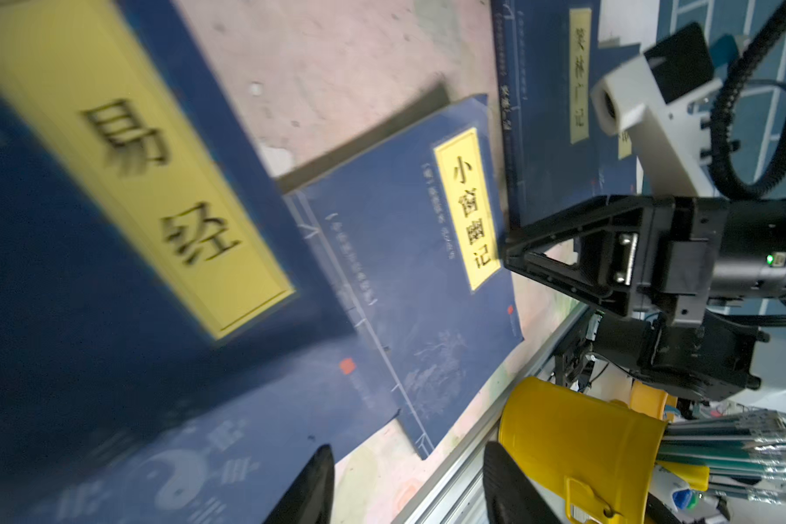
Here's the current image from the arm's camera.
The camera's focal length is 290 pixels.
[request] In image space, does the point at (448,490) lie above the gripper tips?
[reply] no
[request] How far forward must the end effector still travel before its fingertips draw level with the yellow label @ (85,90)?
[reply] around 2.7 cm
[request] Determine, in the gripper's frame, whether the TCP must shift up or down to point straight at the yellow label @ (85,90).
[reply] up
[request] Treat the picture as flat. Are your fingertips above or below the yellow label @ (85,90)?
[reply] below
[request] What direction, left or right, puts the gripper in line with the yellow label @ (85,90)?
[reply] left
